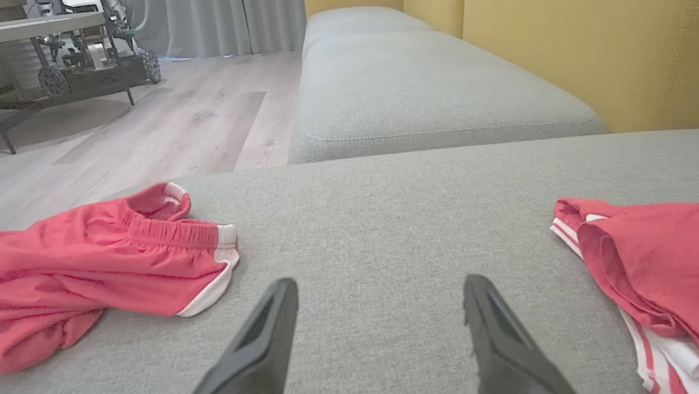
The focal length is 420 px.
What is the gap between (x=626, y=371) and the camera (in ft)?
0.714

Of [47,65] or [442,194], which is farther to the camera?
[47,65]

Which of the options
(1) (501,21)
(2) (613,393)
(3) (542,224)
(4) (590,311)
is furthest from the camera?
(1) (501,21)

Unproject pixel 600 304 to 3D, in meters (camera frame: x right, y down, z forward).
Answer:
(0.160, 0.069, 0.255)

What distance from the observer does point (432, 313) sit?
26.4cm

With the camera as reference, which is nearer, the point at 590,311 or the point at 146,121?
the point at 590,311

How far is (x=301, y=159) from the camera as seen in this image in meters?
0.747

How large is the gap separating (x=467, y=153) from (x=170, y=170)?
1352 millimetres

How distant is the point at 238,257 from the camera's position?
32.9 cm

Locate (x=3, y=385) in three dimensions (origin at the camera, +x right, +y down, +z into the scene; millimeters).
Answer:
(-212, 116, 257)

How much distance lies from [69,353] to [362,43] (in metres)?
1.196

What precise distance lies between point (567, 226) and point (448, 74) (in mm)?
660

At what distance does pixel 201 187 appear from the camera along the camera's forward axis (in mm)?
487

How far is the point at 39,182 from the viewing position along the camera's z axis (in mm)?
1580

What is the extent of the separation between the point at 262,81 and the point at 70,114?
106.9cm

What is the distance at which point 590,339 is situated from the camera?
0.236 metres

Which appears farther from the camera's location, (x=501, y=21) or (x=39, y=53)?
(x=39, y=53)

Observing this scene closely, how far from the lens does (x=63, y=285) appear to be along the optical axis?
11.12 inches

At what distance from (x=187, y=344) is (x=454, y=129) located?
1.854ft

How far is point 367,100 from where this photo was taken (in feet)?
2.599

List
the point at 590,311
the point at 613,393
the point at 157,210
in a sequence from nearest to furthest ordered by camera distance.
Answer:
the point at 613,393, the point at 590,311, the point at 157,210

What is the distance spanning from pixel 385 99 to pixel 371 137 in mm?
115

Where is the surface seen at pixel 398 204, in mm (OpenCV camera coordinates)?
(45, 8, 385)
